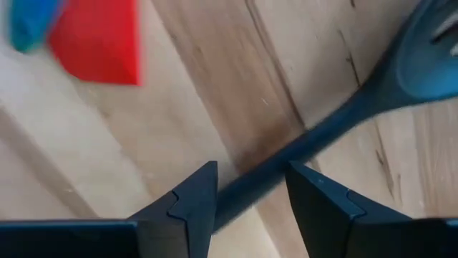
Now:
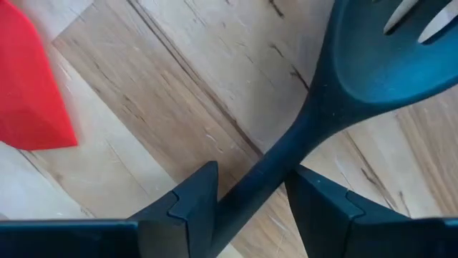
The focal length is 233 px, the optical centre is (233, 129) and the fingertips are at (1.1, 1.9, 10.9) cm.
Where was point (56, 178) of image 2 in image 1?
[103, 114]
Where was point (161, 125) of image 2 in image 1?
[224, 81]
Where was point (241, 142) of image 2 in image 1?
[288, 111]
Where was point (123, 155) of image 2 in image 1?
[179, 104]
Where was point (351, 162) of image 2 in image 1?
[370, 142]
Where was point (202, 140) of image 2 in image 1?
[256, 103]
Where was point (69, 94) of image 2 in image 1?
[145, 36]
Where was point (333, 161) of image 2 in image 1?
[357, 139]
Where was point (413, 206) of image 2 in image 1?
[405, 188]
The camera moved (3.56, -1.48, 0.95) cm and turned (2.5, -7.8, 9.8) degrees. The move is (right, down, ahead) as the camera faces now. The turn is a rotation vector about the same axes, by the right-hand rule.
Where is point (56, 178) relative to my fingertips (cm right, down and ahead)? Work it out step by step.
Same point in image 1: (103, 114)
Lens distortion: small
Corrected for the turn = (103, 114) rotated by (-2.5, 7.8, -9.8) degrees = (142, 143)
Disparity in x = 142 − 56 = 86 px
Pixels from centre = 142 − 233 = -91 px
Depth = (focal length × move right − pixels from centre × move ahead) ÷ disparity = (233 × 3.56 − (-91) × 0.95) ÷ 86 = (829.48 − (-86.45)) ÷ 86 = 915.93 ÷ 86 = 10.7 cm
Right of the camera ≈ -8.3 cm
Down from the camera ≈ 2.3 cm
From the fingertips = (right, down, depth) − fingertips = (-8.3, 2.3, 10.7) − (1.1, 1.9, 10.9) = (-9.4, 0.4, -0.2) cm
Would the fingertips close on that exact spot? no
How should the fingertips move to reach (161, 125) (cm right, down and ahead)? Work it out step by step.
Same point in image 1: (224, 81)
Lens distortion: small
Corrected for the turn = (224, 81) rotated by (-2.5, 7.8, -9.8) degrees = (248, 91)
Disparity in x = 248 − 161 = 87 px
Pixels from centre = 248 − 233 = 15 px
Depth = (focal length × move right − pixels from centre × move ahead) ÷ disparity = (233 × 3.56 − 15 × 0.95) ÷ 87 = (829.48 − 14.25) ÷ 87 = 815.23 ÷ 87 = 9.4 cm
Right of the camera = (x − centre x) × depth ÷ focal length = (161 − 233) × 9.4 ÷ 233 = -2.9 cm
Down from the camera = (y − centre y) × depth ÷ focal length = (125 − 129) × 9.4 ÷ 233 = -0.2 cm
From the fingertips = (right, down, depth) − fingertips = (-2.9, -0.2, 9.4) − (1.1, 1.9, 10.9) = (-4.0, -2.1, -1.5) cm
Would the fingertips close on that exact spot? no
